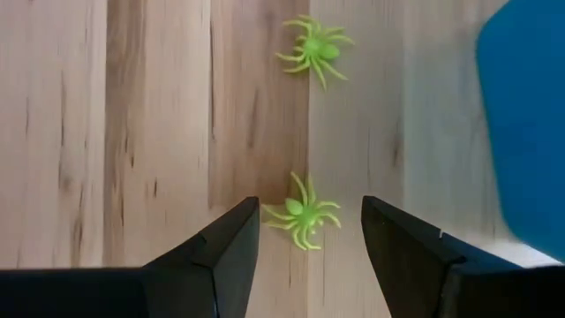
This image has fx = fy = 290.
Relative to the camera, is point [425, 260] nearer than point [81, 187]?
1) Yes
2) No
1
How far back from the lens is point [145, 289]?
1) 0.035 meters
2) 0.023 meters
1
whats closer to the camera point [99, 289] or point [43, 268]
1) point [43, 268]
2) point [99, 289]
2
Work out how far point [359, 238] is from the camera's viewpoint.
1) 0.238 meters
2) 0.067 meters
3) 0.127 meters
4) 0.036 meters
3
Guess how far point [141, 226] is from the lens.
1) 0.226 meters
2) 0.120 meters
2
